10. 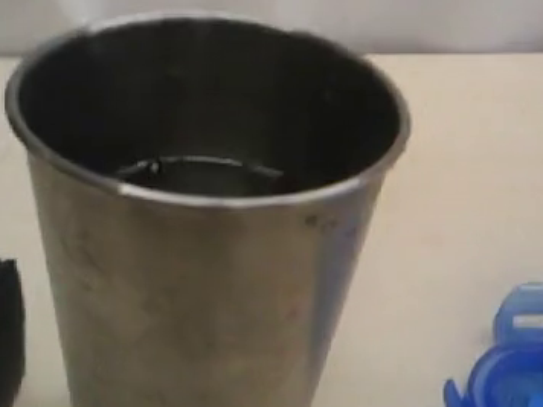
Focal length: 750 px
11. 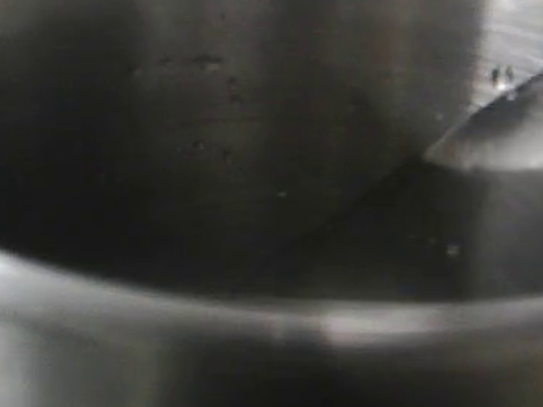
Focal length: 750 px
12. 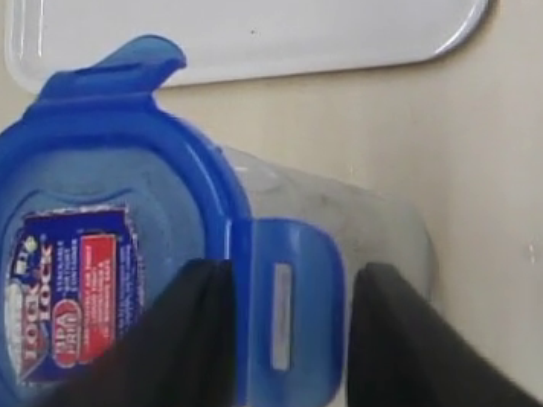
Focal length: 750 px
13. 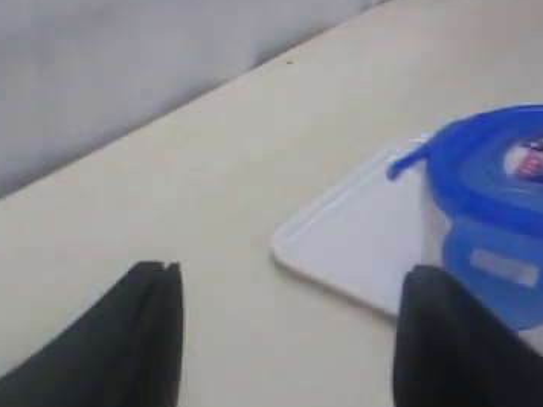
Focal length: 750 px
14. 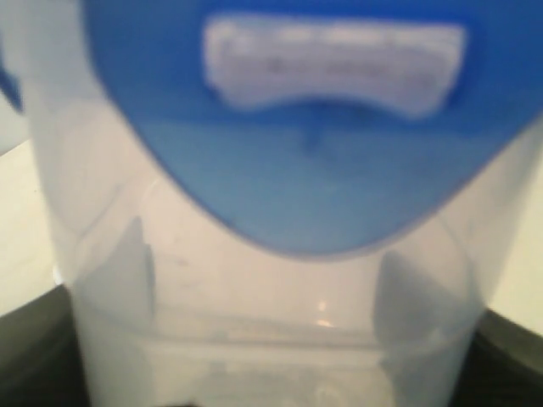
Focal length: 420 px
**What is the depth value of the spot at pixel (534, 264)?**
Approximately 28.3cm.

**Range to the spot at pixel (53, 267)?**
Approximately 32.0cm.

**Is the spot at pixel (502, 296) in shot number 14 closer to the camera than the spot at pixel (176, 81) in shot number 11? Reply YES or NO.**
NO.

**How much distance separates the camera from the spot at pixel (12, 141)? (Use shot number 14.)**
Approximately 52.0cm.

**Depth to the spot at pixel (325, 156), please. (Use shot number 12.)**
Approximately 33.2cm.

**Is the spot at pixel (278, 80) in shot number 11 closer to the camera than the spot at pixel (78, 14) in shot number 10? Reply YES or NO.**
YES.

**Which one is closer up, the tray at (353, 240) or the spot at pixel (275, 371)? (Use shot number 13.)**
The spot at pixel (275, 371).

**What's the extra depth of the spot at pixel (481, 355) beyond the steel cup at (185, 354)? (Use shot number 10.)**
Approximately 14.8cm.

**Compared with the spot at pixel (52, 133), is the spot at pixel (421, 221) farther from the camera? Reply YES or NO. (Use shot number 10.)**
YES.

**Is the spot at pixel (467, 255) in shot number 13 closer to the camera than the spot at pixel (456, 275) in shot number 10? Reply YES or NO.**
YES.

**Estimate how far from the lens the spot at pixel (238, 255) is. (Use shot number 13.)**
Approximately 49.7cm.

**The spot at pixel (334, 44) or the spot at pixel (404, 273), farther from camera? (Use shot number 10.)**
The spot at pixel (404, 273).

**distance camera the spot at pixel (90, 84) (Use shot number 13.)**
Approximately 61.7cm.

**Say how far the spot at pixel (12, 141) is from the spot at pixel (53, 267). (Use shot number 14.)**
Approximately 27.7cm.

